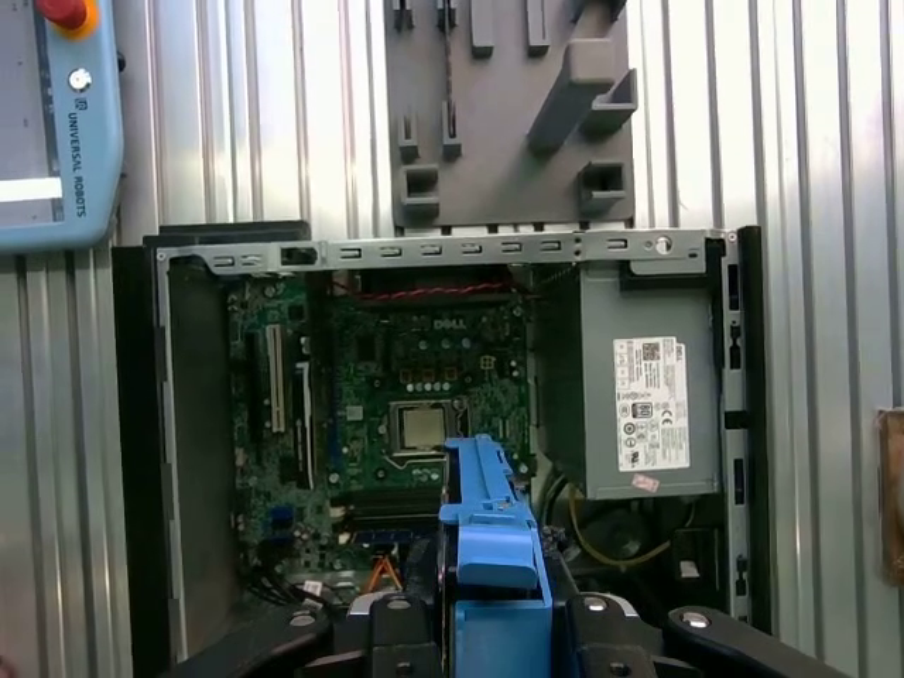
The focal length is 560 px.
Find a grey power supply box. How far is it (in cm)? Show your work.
Pixel: (651, 396)
Endpoints: (623, 283), (634, 496)
Size in pixels = sqrt((634 - 623)**2 + (496 - 283)**2) = 213 px
Actual size ~ 12.5 cm
Depth = focal length * actual size / size in pixels = 560 * 12.5 / 213 = 32.9 cm
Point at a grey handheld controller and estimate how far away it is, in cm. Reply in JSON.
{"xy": [57, 129], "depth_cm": 42.5}
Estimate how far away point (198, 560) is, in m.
0.34
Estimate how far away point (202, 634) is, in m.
0.35
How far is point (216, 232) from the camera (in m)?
0.33
